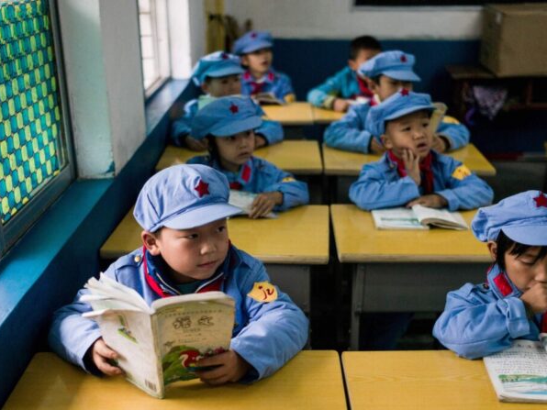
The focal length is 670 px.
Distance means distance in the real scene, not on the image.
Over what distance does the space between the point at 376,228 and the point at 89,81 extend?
1.19m

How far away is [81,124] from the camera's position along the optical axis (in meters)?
2.45

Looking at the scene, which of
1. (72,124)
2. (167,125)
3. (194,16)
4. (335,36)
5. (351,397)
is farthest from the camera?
(335,36)

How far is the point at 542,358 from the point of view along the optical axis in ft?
5.42

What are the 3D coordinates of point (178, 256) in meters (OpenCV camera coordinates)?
(-0.25, 0.13, 1.72)

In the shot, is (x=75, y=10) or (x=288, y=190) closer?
(x=75, y=10)

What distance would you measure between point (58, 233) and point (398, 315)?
4.53ft

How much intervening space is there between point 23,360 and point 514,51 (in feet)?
15.5

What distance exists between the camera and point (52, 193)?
2264 millimetres

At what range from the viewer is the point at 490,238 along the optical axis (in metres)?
1.81

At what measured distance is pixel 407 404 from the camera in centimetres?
153

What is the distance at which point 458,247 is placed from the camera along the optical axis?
2.36 m

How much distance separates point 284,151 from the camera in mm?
3615

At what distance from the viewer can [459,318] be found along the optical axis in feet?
5.71

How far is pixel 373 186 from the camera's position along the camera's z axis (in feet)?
8.94

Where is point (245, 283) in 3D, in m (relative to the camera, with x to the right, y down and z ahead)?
(-0.08, 0.22, 1.85)

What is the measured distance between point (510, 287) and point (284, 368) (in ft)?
2.14

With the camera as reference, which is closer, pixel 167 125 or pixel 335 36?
pixel 167 125

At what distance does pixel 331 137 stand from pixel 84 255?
183 cm

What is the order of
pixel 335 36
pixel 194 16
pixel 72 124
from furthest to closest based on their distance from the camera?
1. pixel 335 36
2. pixel 194 16
3. pixel 72 124

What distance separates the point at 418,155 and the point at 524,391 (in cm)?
139

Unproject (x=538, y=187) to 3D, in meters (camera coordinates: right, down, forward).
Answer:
(2.09, -0.14, 5.23)

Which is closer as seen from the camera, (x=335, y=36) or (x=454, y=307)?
(x=454, y=307)
